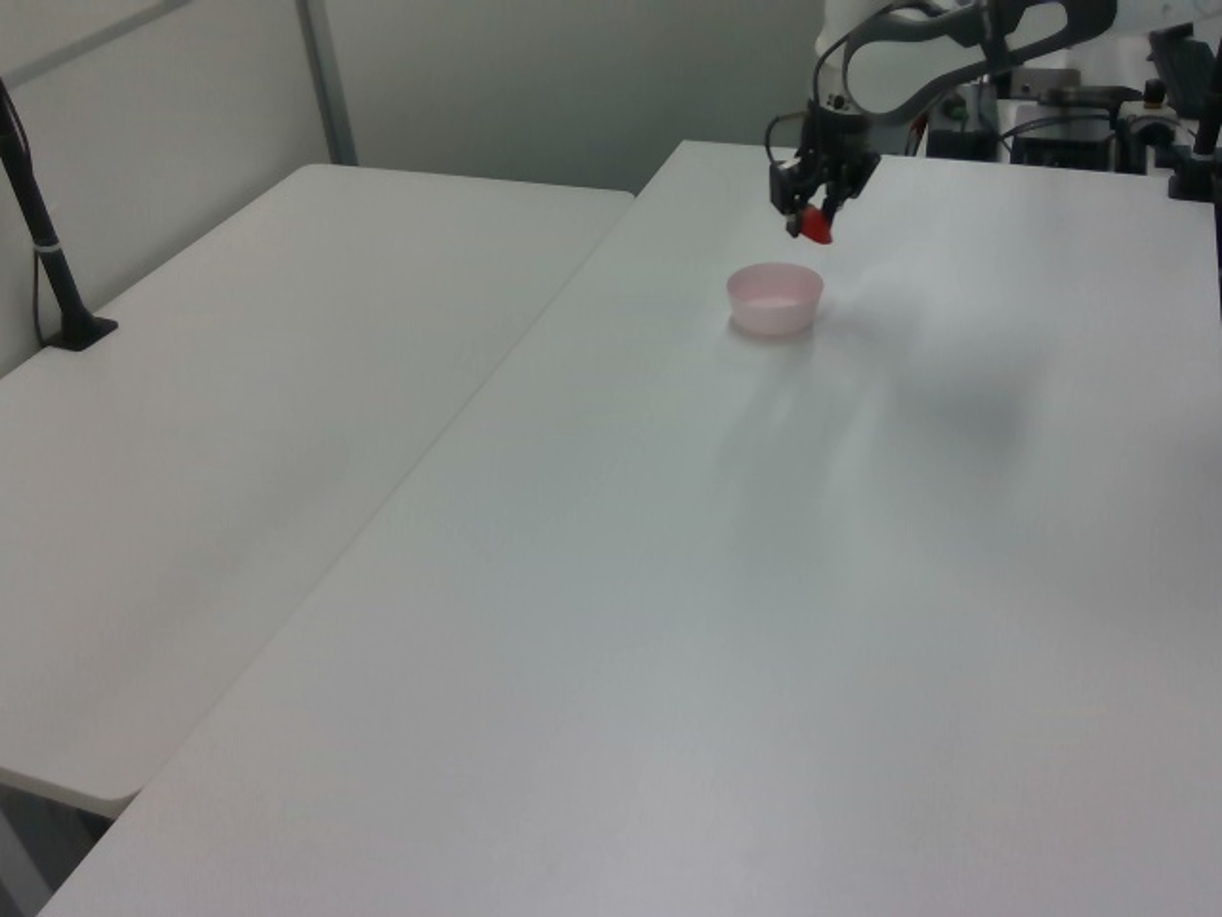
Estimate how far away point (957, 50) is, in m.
1.041
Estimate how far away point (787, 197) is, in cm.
133.1
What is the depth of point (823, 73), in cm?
122.6
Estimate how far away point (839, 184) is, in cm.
134.5
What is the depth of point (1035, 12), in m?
0.991
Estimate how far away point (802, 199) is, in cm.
134.5
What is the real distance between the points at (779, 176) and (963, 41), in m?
0.304
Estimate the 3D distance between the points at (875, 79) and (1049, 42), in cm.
15.7
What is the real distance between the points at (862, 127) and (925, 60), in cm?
20.6
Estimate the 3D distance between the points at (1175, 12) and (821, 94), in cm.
36.7
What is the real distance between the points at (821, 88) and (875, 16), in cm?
9.9
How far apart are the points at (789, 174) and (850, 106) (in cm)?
10.6
